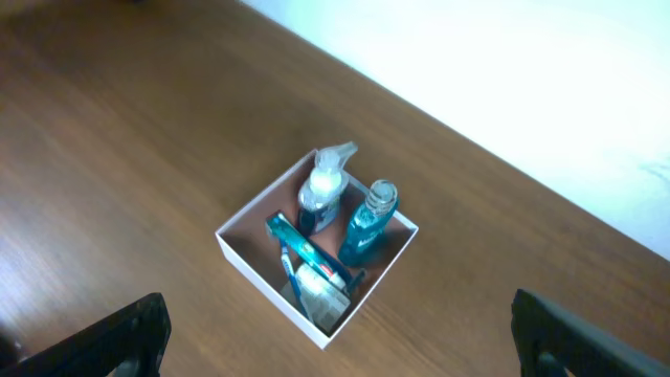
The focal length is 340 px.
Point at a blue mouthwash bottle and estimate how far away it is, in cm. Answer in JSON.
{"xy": [373, 215], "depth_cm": 41.1}
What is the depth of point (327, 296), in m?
0.473
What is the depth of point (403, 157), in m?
0.650
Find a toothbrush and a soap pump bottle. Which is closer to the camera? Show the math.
Toothbrush: pixel (283, 244), depth ≈ 51.0 cm
Soap pump bottle: pixel (321, 189), depth ≈ 44.9 cm
Compare the depths: 44.9 < 51.0
Answer: soap pump bottle
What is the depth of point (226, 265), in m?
0.503
